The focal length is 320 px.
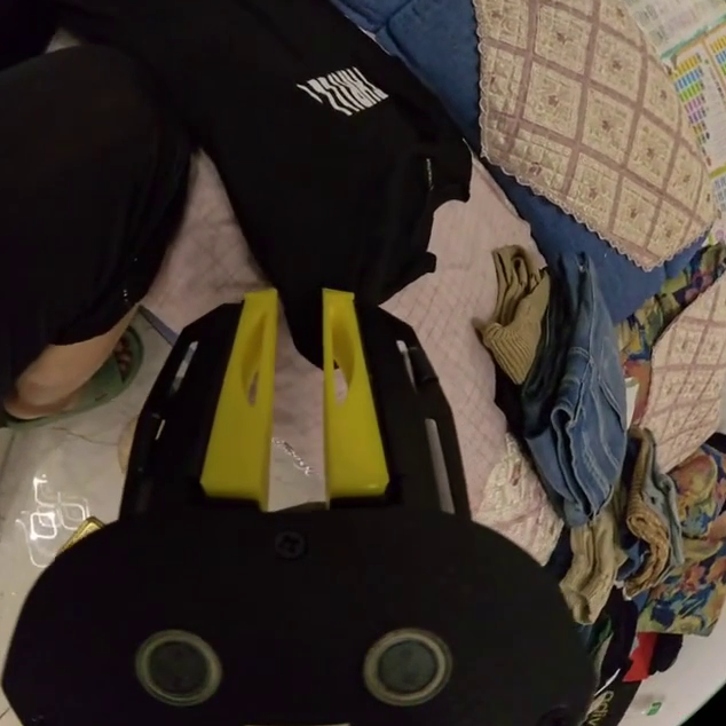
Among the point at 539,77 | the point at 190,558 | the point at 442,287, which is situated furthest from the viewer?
the point at 539,77

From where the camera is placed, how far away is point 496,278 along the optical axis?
55.5 cm

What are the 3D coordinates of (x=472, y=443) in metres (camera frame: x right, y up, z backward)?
(0.141, -0.106, -0.407)

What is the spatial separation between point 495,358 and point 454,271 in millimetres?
147

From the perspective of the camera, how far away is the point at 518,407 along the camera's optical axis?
0.449 metres

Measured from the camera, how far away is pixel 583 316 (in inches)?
19.35

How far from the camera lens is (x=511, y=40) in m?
0.453

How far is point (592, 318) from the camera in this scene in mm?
489

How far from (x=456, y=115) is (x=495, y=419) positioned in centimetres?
70.5

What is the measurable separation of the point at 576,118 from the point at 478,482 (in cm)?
81.8

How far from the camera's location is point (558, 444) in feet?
1.384

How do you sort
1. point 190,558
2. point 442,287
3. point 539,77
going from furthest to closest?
1. point 539,77
2. point 442,287
3. point 190,558

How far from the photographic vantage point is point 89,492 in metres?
0.559

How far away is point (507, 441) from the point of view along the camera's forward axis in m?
0.468

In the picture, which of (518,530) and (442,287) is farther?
(518,530)

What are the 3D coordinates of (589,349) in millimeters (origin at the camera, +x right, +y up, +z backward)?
(359, 4, -451)

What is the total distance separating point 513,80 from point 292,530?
2.887 feet

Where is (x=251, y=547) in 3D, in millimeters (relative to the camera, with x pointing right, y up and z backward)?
(-18, -33, -50)

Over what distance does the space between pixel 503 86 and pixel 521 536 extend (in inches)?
35.97

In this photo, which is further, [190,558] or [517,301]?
[517,301]

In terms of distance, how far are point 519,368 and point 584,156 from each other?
2.000ft

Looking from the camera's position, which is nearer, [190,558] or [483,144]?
[190,558]

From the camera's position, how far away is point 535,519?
0.526 meters
